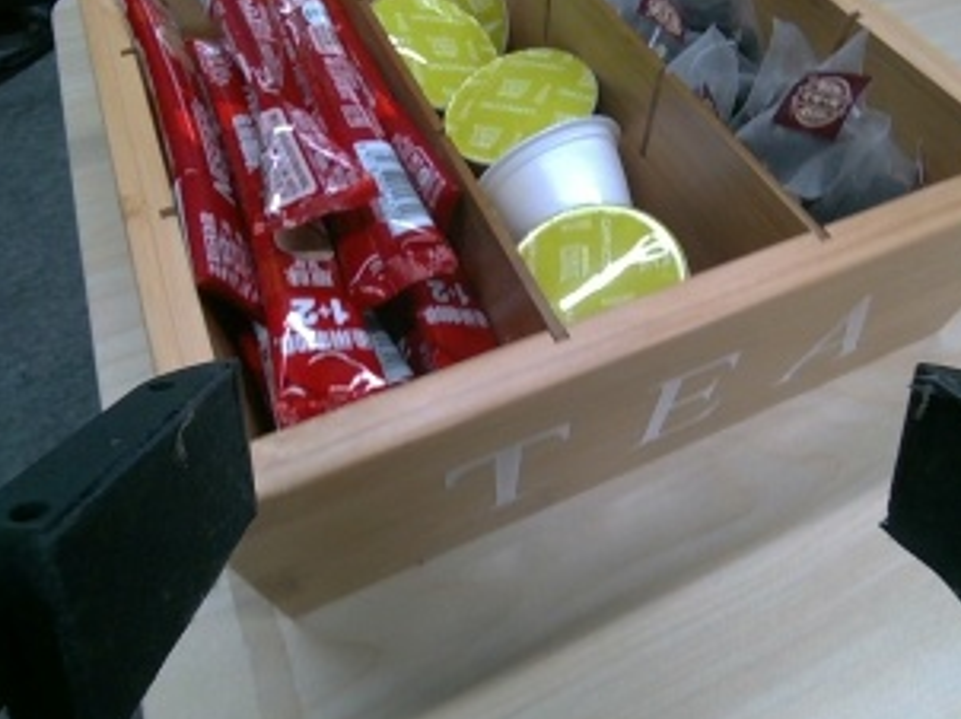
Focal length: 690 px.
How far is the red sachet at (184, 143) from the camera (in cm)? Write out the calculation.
Actual size ~ 1.4 cm
Edge pixels: (164, 149), (216, 135)
Size in pixels = sqrt((216 - 164)**2 + (149 - 135)**2) = 54 px
Depth = focal length * actual size / size in pixels = 690 * 1.4 / 54 = 17.9 cm
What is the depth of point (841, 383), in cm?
22.7
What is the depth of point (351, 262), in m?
0.169
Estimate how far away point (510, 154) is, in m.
0.208
